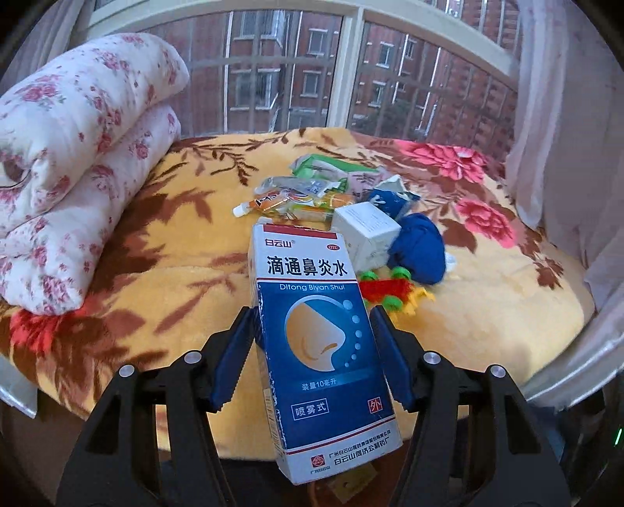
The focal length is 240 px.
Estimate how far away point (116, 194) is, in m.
0.262
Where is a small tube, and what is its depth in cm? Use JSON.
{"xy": [254, 205], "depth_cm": 32.0}
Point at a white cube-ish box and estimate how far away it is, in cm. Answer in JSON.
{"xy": [364, 230], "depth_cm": 25.6}
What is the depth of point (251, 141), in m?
0.545
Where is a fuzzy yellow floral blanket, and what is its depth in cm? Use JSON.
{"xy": [175, 281], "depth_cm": 23.3}
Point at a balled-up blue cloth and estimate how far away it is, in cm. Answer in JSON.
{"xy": [419, 251], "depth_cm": 26.1}
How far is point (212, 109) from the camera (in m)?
0.627
